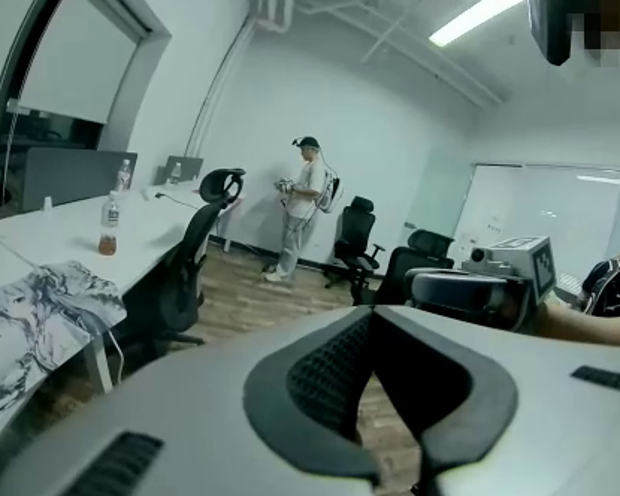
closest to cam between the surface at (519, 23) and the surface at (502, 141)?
surface at (519, 23)

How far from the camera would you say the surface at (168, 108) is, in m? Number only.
1.4

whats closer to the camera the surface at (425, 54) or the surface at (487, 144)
surface at (425, 54)

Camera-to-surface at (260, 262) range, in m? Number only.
2.9

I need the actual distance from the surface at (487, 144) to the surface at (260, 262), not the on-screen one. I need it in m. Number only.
3.7

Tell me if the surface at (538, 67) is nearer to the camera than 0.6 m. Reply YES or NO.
NO.

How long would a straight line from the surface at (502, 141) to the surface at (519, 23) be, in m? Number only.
1.7

